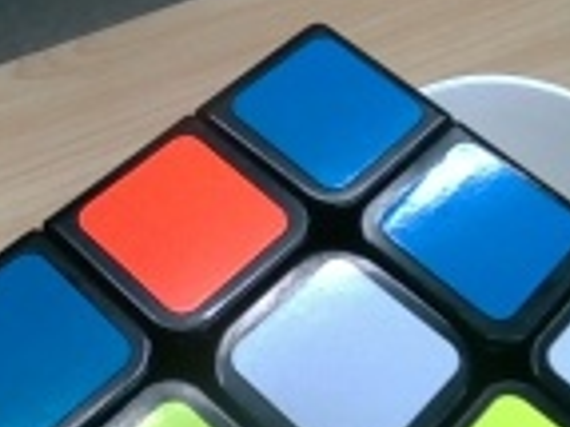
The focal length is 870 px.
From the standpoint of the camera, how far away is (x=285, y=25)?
0.412 metres

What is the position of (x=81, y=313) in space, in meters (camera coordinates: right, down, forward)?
(-0.018, 0.009, 0.076)

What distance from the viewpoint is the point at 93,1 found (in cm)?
132.3

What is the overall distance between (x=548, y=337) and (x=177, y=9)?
0.353m

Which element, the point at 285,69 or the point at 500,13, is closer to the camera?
the point at 285,69

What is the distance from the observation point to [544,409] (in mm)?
75

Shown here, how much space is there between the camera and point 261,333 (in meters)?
0.076

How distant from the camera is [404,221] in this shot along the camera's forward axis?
3.24 inches

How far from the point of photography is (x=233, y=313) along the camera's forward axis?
77 mm

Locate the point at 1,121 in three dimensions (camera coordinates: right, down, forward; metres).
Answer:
(-0.118, -0.038, 0.353)

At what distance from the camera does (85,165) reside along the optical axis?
1.142 feet

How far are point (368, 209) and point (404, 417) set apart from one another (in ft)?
0.066

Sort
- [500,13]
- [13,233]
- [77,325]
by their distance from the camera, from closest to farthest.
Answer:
[77,325] → [13,233] → [500,13]

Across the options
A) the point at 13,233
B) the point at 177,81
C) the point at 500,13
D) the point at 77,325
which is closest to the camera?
the point at 77,325

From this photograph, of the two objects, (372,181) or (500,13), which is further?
(500,13)

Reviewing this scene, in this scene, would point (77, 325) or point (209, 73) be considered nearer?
point (77, 325)

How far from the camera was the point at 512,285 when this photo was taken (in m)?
0.080

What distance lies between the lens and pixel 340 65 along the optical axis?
0.091 metres

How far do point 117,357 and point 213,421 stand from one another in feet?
0.033

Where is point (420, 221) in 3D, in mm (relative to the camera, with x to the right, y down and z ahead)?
(13, 1, 82)

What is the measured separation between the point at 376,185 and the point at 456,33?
0.361 metres

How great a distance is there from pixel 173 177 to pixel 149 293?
1.2 cm
